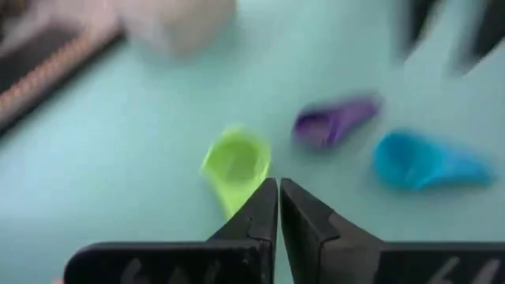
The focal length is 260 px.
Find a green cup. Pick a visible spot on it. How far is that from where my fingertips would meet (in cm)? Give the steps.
Where the fingertips would meet: at (278, 189), depth ~ 11.0 cm
Green cup: at (235, 166), depth ~ 28.1 cm
Ahead = object depth - fingertip depth = 28.1 - 11.0 = 17.1 cm
Right of the fingertips ~ -3.1 cm
Down from the fingertips ~ 0.4 cm
Total distance = sqrt(ahead**2 + right**2 + down**2) = sqrt(17.1**2 + (-3.1)**2 + 0.4**2) = 17.4 cm
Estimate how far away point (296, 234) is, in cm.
7.7
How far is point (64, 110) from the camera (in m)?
0.362
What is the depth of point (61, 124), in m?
0.347
